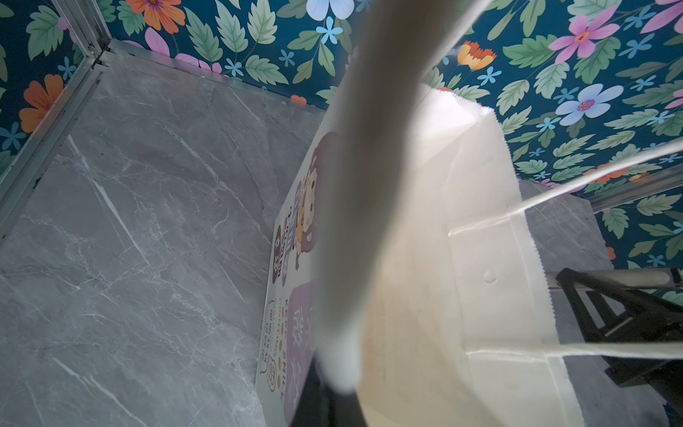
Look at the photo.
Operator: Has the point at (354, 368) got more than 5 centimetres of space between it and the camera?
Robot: yes
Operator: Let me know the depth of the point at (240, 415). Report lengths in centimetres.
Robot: 28.1 centimetres
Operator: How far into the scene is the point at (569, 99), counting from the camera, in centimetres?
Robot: 46.7 centimetres
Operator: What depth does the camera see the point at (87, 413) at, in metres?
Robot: 0.237 metres
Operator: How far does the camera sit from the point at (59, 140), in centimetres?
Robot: 31.6 centimetres
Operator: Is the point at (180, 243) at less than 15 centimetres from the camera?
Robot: no
